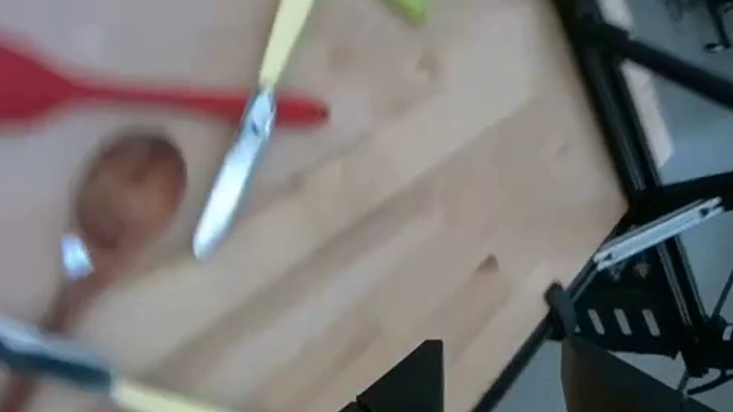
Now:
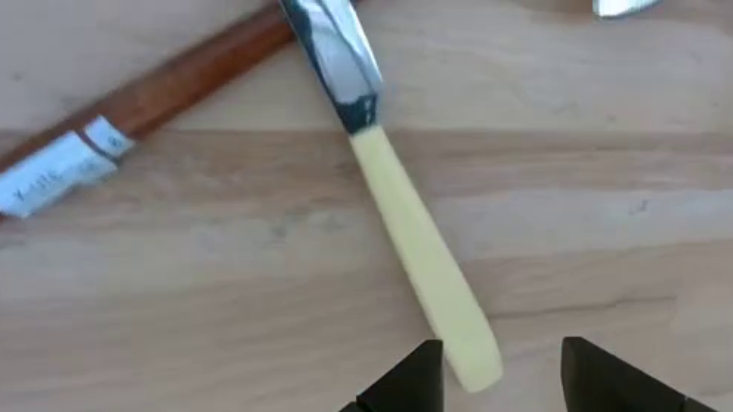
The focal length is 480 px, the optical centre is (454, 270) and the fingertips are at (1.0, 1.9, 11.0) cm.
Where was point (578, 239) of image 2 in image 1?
[294, 342]
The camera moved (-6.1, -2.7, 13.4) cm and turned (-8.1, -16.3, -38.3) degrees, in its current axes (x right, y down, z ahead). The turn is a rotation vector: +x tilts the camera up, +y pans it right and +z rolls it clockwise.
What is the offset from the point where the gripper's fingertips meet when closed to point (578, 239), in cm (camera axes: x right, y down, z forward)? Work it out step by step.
Same point in image 1: (294, 342)
Lens distortion: small
With the camera's turn undone = (294, 342) rotated by (8.1, 16.3, 38.3) degrees = (439, 211)
Parallax in x = 439 - 578 = -139 px
Pixels from centre = 439 - 454 = -15 px
Depth = (focal length * move right - pixels from centre * move ahead) / parallax = (480 * (-6.1) - (-15) * 13.4) / (-139) = (-2928 - (-201)) / (-139) = -2727 / (-139) = 19.6 cm
Right of the camera = (x - centre x) * depth / focal length = (578 - 454) * 19.6 / 480 = 5.1 cm
Down from the camera = (y - centre y) * depth / focal length = (239 - 270) * 19.6 / 480 = -1.3 cm
Offset = (right, down, depth) - fingertips = (5.1, -1.3, 19.6) - (1.0, 1.9, 11.0) = (4.1, -3.2, 8.6) cm
Between the fingers? no
